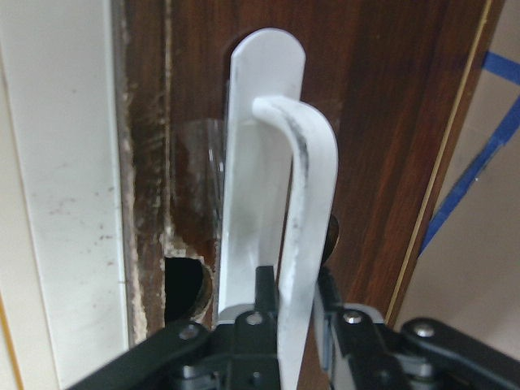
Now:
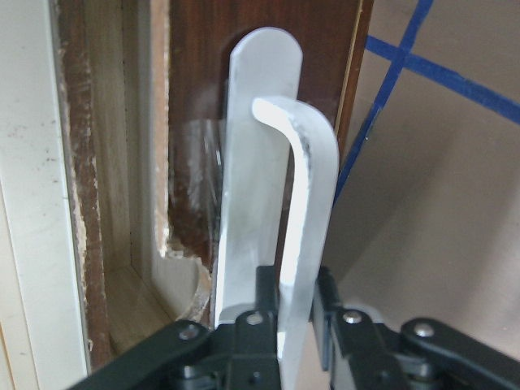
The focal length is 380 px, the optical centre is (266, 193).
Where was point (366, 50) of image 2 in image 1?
[486, 71]
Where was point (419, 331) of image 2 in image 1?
on the gripper
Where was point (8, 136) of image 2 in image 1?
[50, 213]
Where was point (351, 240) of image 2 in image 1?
[442, 295]
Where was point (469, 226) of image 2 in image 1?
out of view
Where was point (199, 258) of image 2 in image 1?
moved
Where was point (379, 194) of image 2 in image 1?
[489, 248]
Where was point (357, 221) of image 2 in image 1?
[452, 275]
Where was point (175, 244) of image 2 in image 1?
moved
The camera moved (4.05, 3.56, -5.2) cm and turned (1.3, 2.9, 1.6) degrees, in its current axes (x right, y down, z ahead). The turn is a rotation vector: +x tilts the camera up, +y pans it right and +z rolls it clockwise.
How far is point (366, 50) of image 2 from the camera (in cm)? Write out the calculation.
Match in image 1: (486, 71)
Lens distortion: small
Corrected for the turn = (486, 71) rotated by (-1.3, -2.9, -1.6) degrees = (456, 78)
Shift in x = 456 - 366 = 90 px
Pixels from centre = 456 - 266 = 190 px
Depth = (focal length * move right - pixels from centre * move ahead) / shift = (380 * 4.05 - 190 * (-5.2)) / 90 = (1539 - (-988)) / 90 = 2527 / 90 = 28.1 cm
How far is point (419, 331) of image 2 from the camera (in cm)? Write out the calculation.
Match in image 1: it moves with the camera, so can't triangulate
Depth ~ 10.2 cm
